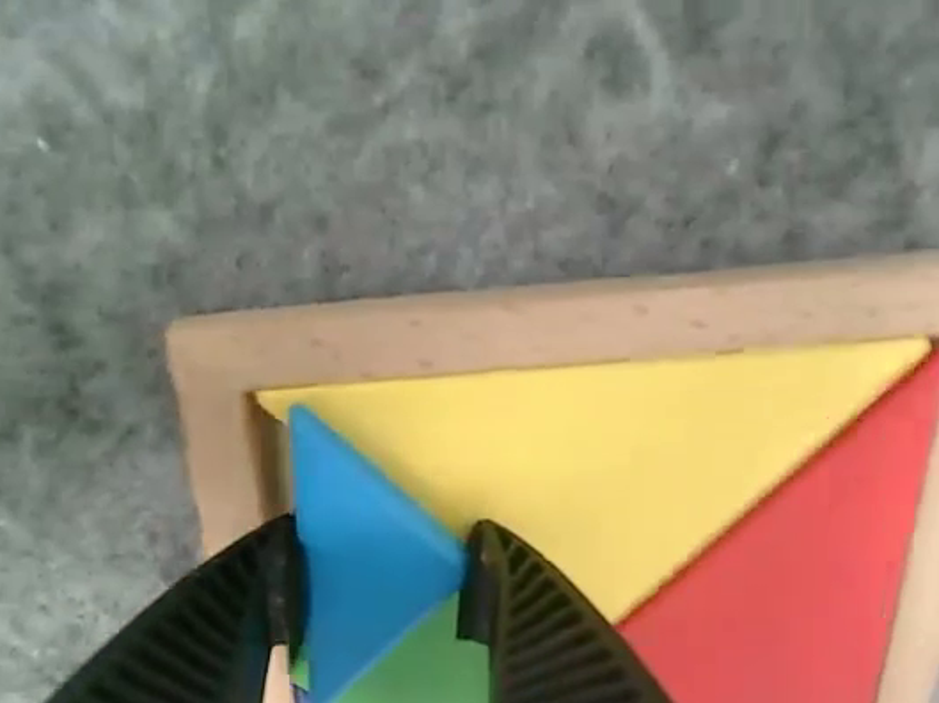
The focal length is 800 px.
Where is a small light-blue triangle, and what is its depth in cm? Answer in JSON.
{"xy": [348, 499], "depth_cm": 11.5}
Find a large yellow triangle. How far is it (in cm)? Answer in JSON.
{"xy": [606, 446], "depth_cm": 12.0}
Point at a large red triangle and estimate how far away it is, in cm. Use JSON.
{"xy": [819, 599], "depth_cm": 13.1}
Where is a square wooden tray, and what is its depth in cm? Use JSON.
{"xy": [212, 421], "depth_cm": 11.9}
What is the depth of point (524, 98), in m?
0.11
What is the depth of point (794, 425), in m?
0.12
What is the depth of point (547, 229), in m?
0.11
